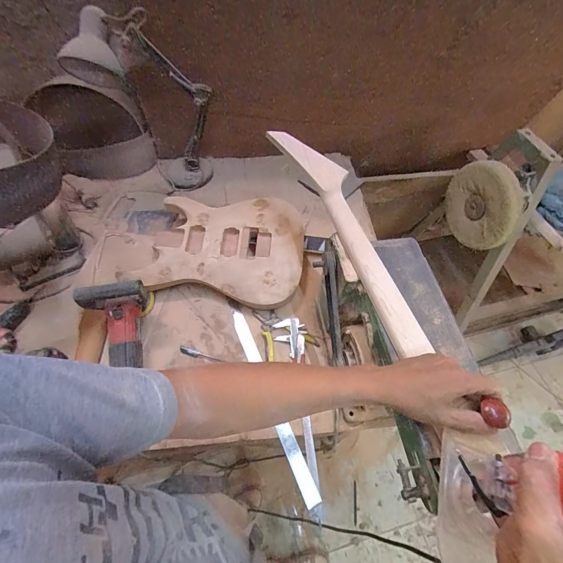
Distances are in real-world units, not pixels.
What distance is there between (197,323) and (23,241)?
36.7 cm

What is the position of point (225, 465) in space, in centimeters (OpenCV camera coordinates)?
(-20.6, 68.1, 117.5)

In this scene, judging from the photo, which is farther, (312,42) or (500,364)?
(500,364)

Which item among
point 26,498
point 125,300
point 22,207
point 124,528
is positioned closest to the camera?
point 26,498

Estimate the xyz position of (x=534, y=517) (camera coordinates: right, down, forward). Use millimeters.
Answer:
(177, 165, 222)

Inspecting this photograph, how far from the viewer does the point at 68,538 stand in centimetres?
19.0

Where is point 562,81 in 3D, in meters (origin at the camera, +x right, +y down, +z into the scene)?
(0.896, -0.637, 1.010)

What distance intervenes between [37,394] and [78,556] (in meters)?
0.105

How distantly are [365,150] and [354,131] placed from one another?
8.8cm

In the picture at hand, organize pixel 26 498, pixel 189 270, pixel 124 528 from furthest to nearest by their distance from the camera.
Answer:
1. pixel 189 270
2. pixel 124 528
3. pixel 26 498

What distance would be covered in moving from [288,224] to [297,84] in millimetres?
423

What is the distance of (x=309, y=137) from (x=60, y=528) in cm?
114.9

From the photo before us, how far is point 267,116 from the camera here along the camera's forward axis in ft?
3.228

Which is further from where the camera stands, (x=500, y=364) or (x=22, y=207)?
(x=500, y=364)

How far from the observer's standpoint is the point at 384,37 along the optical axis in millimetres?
825

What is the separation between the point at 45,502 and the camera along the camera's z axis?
0.188 metres

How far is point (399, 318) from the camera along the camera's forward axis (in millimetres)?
468

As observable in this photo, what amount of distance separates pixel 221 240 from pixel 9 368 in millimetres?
600

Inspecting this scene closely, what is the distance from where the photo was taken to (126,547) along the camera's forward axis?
23.3 cm

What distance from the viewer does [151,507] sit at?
0.962 feet

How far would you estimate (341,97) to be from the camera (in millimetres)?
985

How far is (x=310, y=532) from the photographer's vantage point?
1.121m

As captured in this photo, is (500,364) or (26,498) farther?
(500,364)
